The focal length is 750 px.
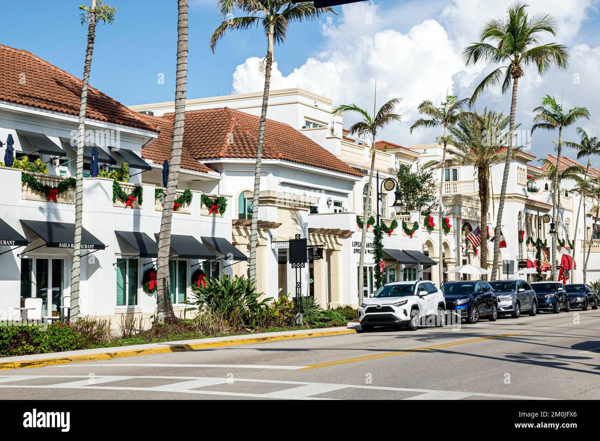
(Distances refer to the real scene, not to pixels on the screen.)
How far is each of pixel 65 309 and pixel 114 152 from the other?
6.69 metres

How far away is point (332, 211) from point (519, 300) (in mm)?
11303

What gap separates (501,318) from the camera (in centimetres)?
3584

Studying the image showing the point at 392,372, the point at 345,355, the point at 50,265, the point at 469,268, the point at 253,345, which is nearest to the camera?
the point at 392,372

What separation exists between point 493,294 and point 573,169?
3446cm

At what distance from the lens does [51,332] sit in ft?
61.1

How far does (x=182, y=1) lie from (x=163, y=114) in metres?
25.3

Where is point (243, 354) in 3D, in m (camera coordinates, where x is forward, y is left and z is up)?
(17.73, 1.32, -3.16)

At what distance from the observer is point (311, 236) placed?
121 ft

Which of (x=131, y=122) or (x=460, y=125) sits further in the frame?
(x=460, y=125)

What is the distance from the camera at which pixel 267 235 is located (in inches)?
1323

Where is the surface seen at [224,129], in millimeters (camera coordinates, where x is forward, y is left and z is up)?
(39625, 3977, 4804)

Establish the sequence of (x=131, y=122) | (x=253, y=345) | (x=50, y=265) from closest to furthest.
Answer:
(x=253, y=345) → (x=50, y=265) → (x=131, y=122)

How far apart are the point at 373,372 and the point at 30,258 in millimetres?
14341

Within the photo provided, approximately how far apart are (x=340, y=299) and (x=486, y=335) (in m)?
16.4

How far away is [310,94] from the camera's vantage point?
4925 centimetres

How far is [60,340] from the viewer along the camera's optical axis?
18547 mm

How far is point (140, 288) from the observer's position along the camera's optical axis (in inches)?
1087

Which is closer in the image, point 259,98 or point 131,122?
point 131,122

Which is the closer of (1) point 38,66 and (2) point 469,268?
(1) point 38,66

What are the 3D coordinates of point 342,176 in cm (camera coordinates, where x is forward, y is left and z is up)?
(4209, -239, 244)

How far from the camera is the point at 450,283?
3297 centimetres

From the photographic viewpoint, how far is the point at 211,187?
3684 centimetres
